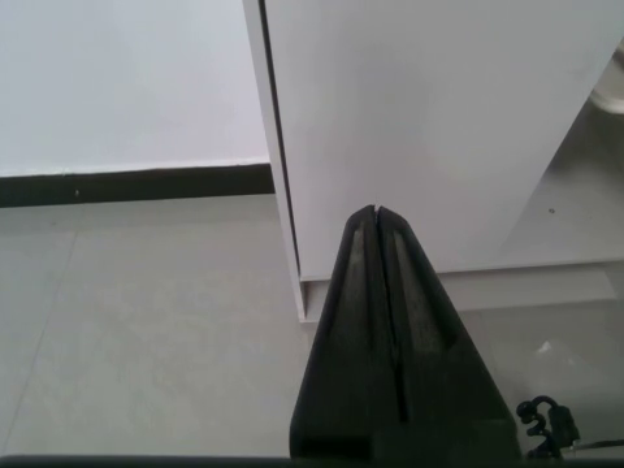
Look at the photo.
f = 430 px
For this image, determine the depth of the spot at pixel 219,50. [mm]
598 millimetres.
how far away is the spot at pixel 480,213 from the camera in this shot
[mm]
459 millimetres.
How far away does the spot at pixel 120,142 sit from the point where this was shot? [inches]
28.1 inches.
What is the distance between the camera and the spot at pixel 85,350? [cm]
65.9 centimetres.
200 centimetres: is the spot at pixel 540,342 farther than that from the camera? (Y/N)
N.
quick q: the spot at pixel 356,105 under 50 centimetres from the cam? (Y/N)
Y.
